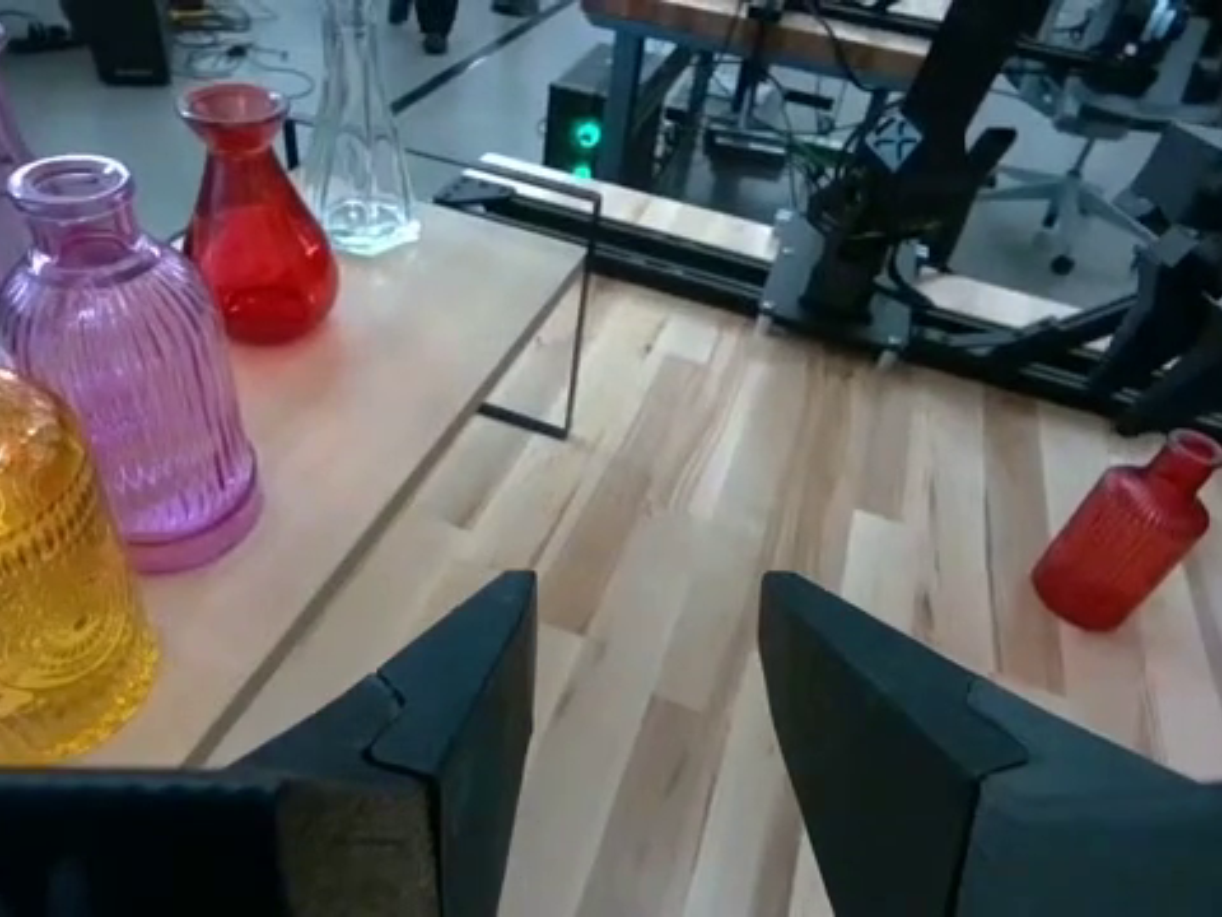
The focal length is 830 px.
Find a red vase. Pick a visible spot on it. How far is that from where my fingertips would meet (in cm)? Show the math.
Where the fingertips would meet: pixel (662, 610), depth ≈ 11.0 cm
Red vase: pixel (1121, 526), depth ≈ 46.7 cm
Forward = object depth − fingertip depth = 46.7 − 11.0 = 35.7 cm
Right of the fingertips ≈ 29.6 cm
Down from the fingertips ≈ 1.5 cm
Distance = √(forward² + right² + down²) = √(35.7² + 29.6² + 1.5²) = 46.4 cm
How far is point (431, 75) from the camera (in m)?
3.501
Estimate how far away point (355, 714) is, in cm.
6.7
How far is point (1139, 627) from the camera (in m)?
0.509
